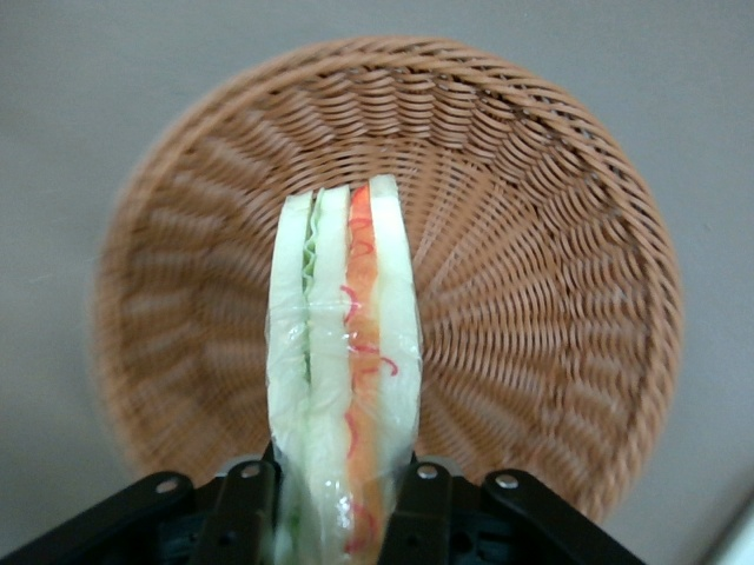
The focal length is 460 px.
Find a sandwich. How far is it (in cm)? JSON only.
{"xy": [343, 378], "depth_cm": 13.2}
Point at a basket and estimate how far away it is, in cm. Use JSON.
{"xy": [554, 271], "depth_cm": 26.2}
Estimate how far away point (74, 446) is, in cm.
29.0
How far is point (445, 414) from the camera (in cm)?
27.4
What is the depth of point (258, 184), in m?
0.25
